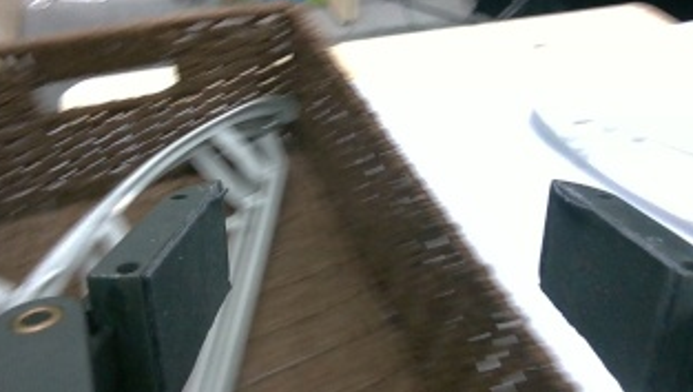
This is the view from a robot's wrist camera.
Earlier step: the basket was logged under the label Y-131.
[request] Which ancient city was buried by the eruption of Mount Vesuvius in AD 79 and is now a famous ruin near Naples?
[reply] Pompeii
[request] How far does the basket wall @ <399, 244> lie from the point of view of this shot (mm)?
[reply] 255
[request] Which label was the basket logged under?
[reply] The basket was logged under the label Y-131.
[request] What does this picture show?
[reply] A close, blurry view between two dark gripper fingers shows a brown woven basket with a grey slatted object inside, next to a bright white surface.
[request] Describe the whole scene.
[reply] A brown woven basket with a cut-out handle hole fills much of the left and centre, and a grey object with a curved edge and slats lies inside it. To the right is a bright white surface with a pale, rounded object on it. Two dark gripper fingers reach in from the left and right, and the image is somewhat blurred.
